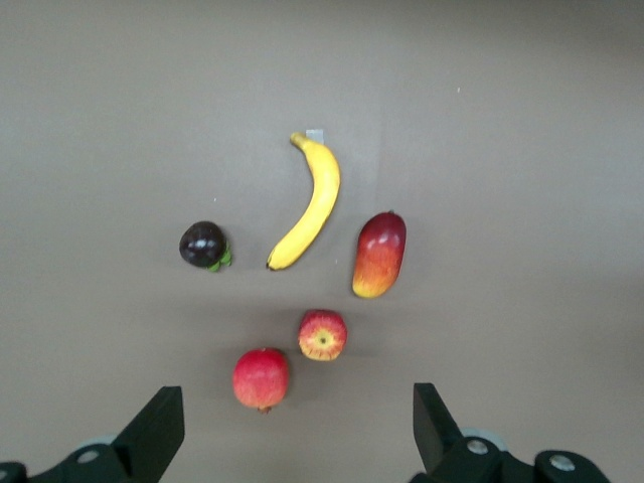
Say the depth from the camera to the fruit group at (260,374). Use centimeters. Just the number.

50.6

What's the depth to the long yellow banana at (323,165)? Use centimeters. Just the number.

52.0

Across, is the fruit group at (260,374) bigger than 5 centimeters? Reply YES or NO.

YES

